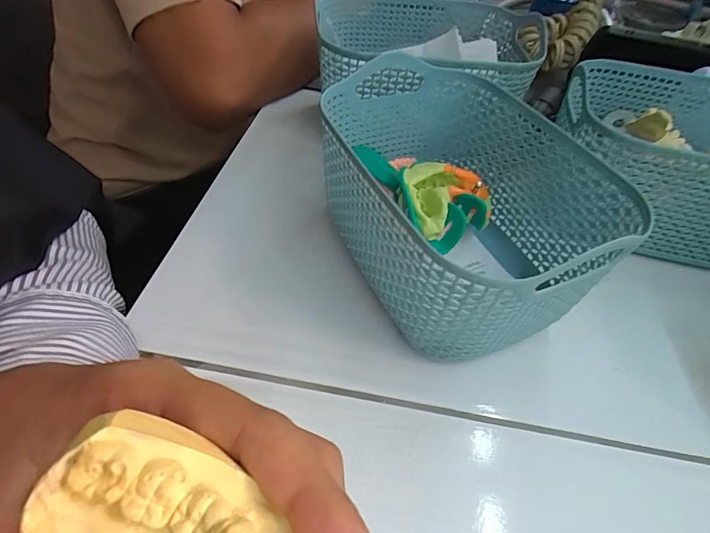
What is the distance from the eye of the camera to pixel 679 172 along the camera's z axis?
234 millimetres

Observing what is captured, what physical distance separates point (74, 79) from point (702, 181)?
659mm

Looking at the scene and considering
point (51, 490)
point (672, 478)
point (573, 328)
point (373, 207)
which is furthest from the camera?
point (573, 328)

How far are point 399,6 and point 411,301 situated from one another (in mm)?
282

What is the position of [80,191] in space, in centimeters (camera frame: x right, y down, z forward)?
(-19.0, -5.2, 28.9)

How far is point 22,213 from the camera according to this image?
0.216 meters

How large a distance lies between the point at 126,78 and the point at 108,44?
4.7 centimetres

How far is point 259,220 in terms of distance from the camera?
0.300m

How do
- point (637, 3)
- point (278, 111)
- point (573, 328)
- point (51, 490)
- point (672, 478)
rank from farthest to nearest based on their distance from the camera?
1. point (637, 3)
2. point (278, 111)
3. point (573, 328)
4. point (672, 478)
5. point (51, 490)

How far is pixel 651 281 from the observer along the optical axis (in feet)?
0.971

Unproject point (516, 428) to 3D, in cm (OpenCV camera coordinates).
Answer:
(7.9, 7.9, 20.5)

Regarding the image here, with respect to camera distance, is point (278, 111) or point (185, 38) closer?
point (185, 38)

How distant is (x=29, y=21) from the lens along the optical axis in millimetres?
875

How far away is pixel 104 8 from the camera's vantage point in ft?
1.444

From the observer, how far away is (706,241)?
0.262 meters

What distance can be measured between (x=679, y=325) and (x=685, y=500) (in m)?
0.126

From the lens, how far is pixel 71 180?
279 millimetres

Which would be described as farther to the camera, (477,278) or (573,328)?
(573,328)

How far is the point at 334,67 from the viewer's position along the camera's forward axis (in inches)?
11.52

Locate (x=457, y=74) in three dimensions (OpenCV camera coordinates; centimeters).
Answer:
(6.7, -12.5, 27.2)

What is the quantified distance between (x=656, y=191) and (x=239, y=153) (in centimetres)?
28.6

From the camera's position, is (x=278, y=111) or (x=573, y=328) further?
(x=278, y=111)

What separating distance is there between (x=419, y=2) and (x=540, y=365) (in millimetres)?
321
